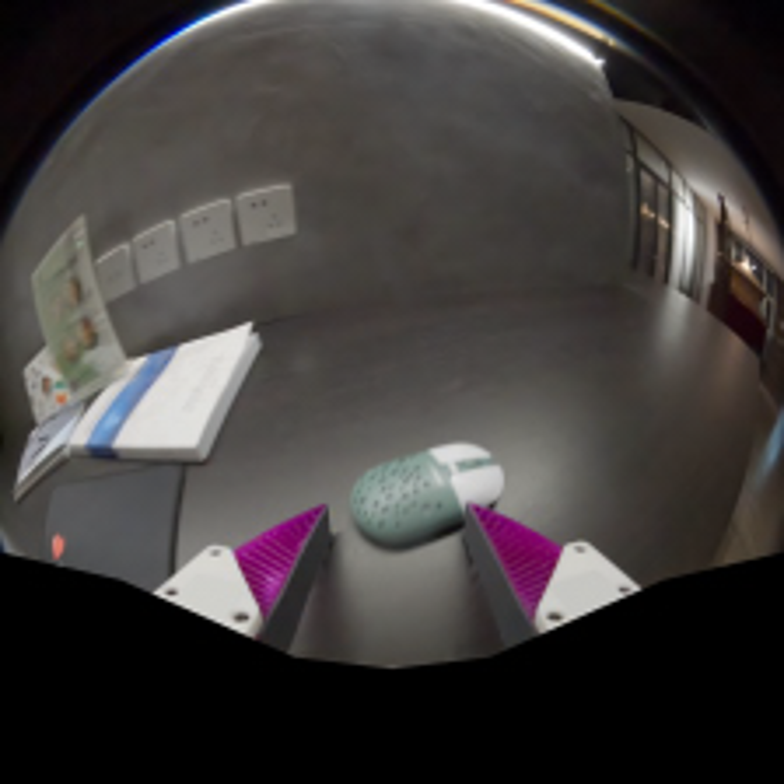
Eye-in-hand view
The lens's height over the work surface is 19.0 centimeters.
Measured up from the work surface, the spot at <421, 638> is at 0.0 centimeters.
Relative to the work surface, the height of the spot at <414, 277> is 4.3 centimeters.
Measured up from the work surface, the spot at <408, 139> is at 30.3 centimeters.
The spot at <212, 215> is 21.5 centimeters above the work surface.
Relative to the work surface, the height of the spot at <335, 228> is 14.8 centimeters.
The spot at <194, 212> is 23.1 centimeters above the work surface.
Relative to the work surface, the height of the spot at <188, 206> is 24.6 centimeters.
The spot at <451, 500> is 2.2 centimeters above the work surface.
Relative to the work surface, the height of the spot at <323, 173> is 24.6 centimeters.
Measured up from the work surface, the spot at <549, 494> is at 0.0 centimeters.
